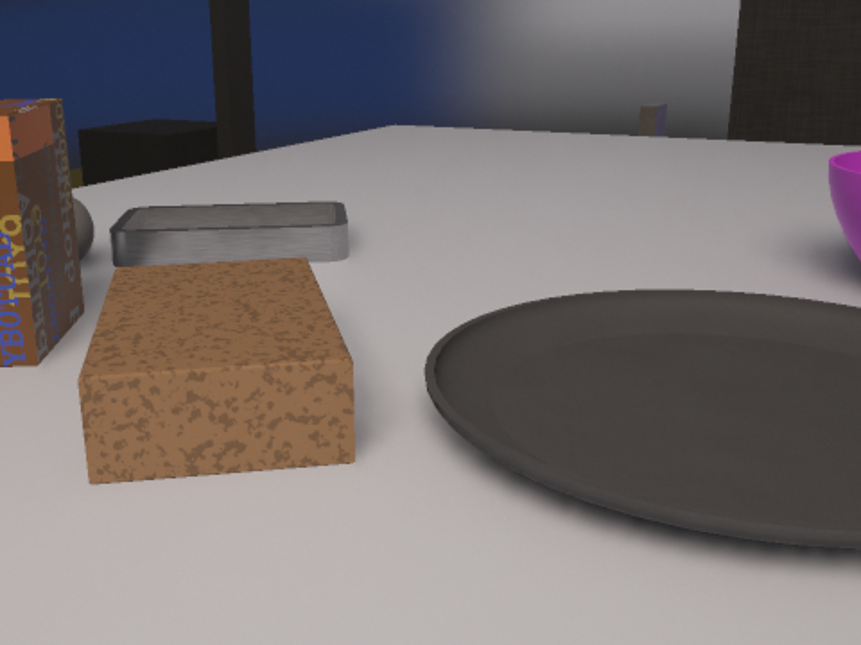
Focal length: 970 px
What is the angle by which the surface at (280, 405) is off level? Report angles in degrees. 90
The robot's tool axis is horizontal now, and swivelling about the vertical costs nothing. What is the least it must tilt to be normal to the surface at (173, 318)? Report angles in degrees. 90
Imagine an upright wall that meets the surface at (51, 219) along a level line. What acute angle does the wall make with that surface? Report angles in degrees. 0
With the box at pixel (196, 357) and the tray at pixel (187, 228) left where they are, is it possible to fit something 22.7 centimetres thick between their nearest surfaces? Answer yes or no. No
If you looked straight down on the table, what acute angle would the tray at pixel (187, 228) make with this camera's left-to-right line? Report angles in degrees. 7
